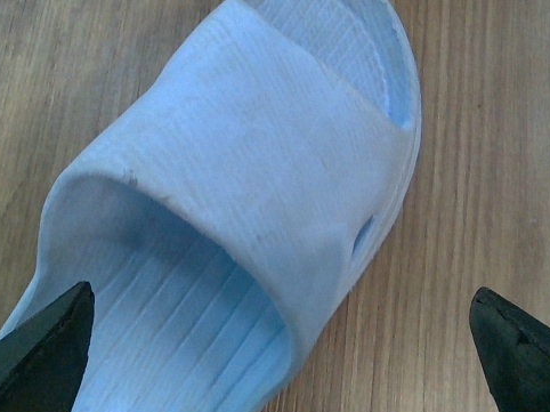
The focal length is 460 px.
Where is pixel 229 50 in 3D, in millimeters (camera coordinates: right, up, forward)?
(-14, 47, 136)

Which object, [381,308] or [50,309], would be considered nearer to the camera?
[50,309]

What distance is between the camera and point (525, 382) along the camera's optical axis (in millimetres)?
86

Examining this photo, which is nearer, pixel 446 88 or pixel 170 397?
pixel 170 397

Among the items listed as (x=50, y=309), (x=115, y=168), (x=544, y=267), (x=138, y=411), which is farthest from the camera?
(x=544, y=267)

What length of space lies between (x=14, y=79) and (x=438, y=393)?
0.20 metres

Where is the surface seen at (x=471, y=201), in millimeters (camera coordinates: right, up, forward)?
(79, 2, 187)

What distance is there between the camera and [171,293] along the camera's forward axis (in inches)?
6.02

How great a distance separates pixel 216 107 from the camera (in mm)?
125

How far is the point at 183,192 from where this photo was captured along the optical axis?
11.1cm

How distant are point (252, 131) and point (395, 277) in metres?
0.09

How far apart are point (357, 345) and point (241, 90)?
104mm

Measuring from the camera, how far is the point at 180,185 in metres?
0.11

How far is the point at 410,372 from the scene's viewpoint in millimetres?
175

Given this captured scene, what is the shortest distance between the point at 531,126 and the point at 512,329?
0.449ft

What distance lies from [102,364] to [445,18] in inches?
7.56

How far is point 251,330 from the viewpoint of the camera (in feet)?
0.50

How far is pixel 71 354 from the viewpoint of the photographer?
0.09 m

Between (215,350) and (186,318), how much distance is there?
1.4cm

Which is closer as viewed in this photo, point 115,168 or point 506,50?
point 115,168

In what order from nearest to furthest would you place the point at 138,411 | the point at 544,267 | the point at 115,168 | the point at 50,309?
the point at 50,309 < the point at 115,168 < the point at 138,411 < the point at 544,267

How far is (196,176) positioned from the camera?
0.11 metres

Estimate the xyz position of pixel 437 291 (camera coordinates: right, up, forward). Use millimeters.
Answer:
(63, -33, 180)
